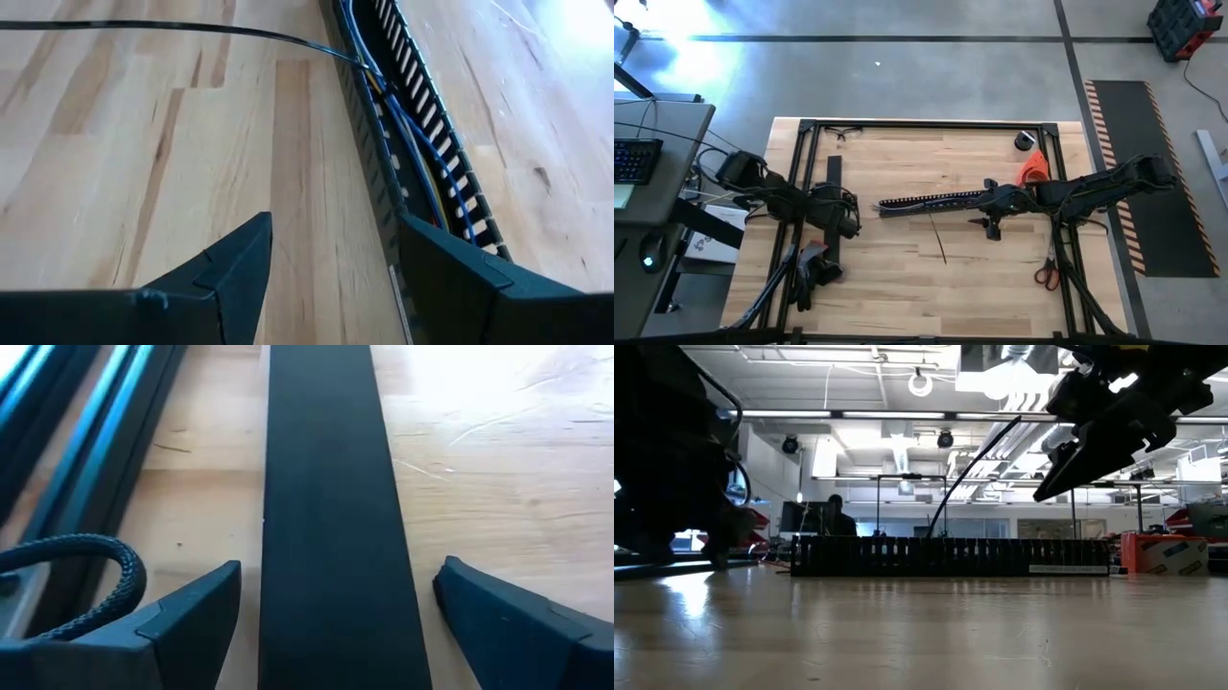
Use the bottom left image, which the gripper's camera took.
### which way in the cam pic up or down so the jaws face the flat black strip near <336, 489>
Up

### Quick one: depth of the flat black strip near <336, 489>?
112 millimeters

